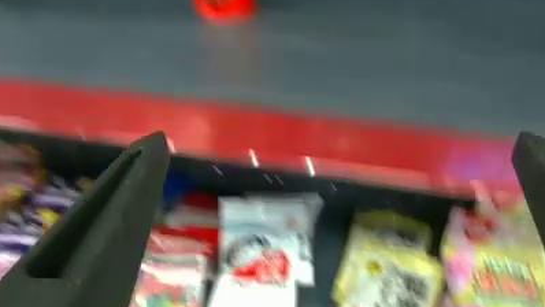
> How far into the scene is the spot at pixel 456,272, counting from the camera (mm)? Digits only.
568
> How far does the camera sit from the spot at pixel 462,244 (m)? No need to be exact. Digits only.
0.56
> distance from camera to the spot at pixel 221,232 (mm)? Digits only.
756
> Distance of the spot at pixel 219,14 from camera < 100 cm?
yes
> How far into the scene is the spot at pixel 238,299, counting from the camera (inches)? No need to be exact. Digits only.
27
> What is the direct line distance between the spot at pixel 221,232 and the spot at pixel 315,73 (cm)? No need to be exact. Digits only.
43
